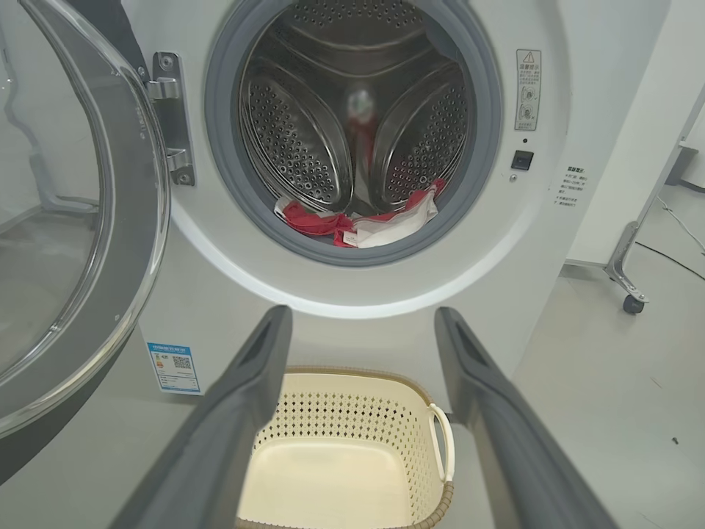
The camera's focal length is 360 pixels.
Depth ordering question: the spot at pixel (x=645, y=147) in front of the spot at pixel (x=632, y=53) relative to the camera?
no
Please tell me the depth of the spot at pixel (x=584, y=400) as seen from the camera. Use a full sentence.
The spot at pixel (x=584, y=400) lies at roughly 0.703 m from the camera.
Depth difference? the spot at pixel (x=175, y=108) vs. the spot at pixel (x=128, y=258). Use a full sentence.
The range offset of the spot at pixel (x=175, y=108) beyond the spot at pixel (x=128, y=258) is 0.103 m.
